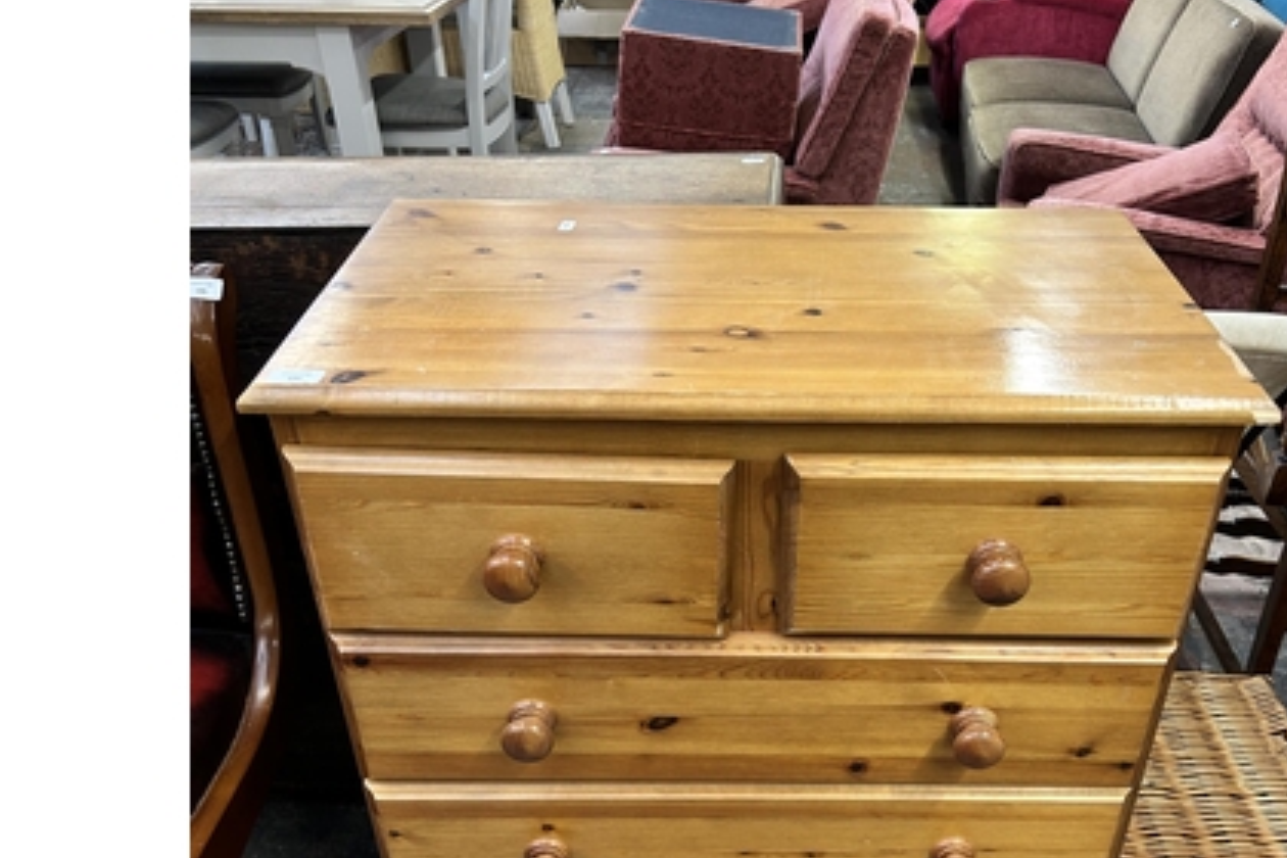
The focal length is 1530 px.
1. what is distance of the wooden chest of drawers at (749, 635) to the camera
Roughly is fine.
151 centimetres
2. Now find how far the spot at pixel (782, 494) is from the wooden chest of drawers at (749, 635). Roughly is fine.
16 centimetres
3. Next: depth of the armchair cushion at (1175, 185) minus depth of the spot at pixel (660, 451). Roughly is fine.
159 centimetres
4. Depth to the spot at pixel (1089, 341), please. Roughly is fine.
145 centimetres
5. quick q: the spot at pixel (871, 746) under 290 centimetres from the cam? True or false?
True
